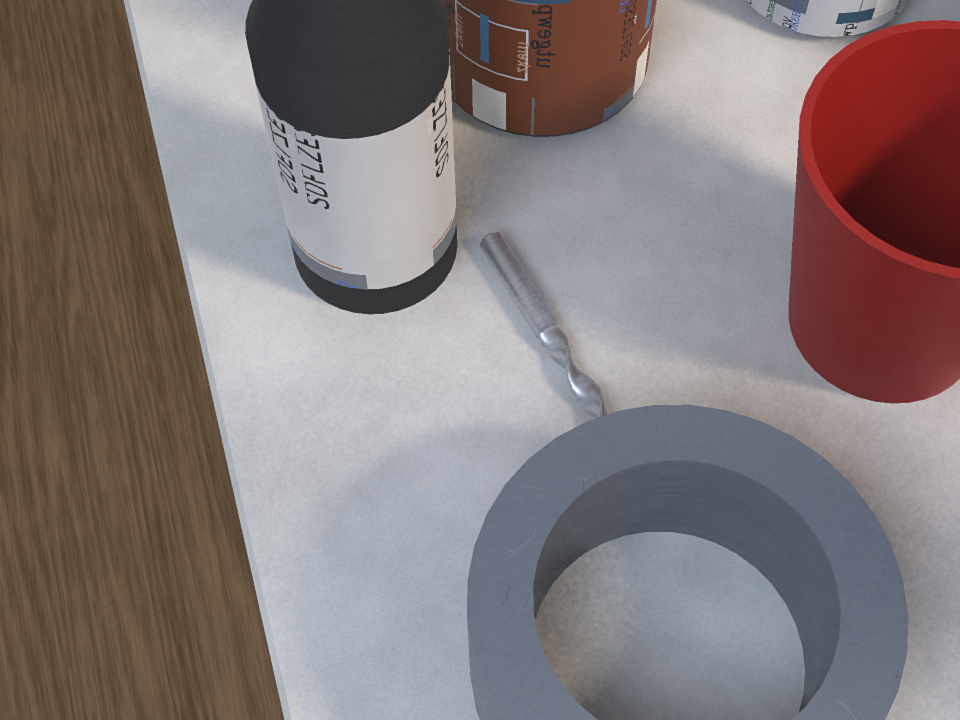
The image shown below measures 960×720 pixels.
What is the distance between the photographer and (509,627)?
359 millimetres

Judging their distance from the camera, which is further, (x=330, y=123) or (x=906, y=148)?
(x=906, y=148)

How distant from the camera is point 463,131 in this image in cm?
49.4

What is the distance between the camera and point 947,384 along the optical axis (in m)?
0.44

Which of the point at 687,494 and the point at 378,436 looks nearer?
the point at 687,494

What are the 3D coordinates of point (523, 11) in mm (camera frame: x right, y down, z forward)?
(13, -104, 437)

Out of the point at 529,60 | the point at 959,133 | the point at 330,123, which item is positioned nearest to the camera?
the point at 330,123

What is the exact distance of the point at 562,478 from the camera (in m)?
0.38

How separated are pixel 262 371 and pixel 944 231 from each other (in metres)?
0.21

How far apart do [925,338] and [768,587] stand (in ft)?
0.27

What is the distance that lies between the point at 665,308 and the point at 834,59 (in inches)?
3.93

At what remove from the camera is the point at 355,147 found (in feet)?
1.26

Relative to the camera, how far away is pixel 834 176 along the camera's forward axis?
0.43 meters

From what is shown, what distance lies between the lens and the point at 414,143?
393 mm

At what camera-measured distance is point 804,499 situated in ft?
1.23

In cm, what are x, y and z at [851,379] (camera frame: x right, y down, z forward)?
(11.0, 0.6, 43.4)

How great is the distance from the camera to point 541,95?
18.47 inches

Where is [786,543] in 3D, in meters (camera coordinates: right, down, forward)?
(0.082, 0.049, 0.390)

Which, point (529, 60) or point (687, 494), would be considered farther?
point (529, 60)

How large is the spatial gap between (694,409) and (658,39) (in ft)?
0.58

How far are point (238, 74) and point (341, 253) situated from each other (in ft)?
0.36

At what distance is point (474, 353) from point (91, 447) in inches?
38.89

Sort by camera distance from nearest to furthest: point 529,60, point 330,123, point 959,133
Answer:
point 330,123
point 959,133
point 529,60
